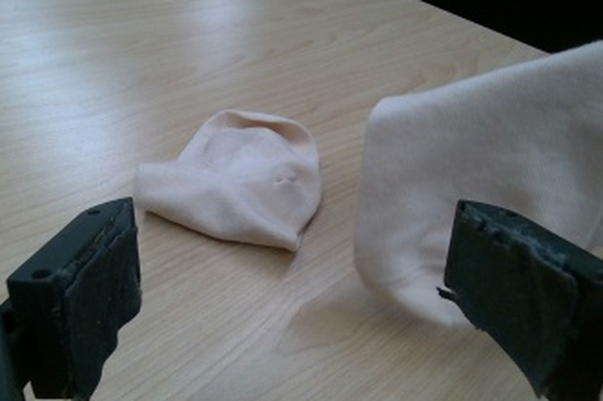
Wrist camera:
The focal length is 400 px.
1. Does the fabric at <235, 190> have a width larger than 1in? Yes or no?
yes
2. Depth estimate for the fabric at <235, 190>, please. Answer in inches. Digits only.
7.6
